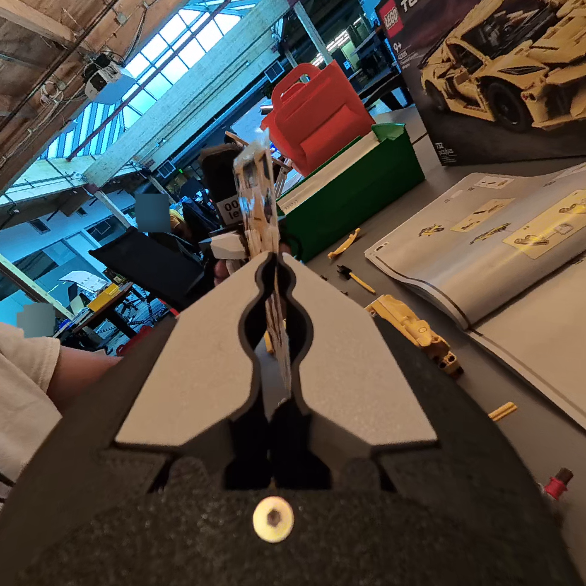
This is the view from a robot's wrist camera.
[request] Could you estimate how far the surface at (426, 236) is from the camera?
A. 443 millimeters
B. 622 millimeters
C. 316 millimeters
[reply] A
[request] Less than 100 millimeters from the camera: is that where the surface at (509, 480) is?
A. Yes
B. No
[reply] A
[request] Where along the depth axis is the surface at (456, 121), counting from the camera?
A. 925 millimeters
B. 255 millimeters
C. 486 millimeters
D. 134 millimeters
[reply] C
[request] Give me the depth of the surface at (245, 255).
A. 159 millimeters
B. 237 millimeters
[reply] B
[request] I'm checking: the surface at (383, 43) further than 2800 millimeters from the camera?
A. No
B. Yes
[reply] B
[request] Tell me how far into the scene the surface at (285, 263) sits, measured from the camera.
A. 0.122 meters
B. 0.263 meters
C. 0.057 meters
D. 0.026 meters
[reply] A
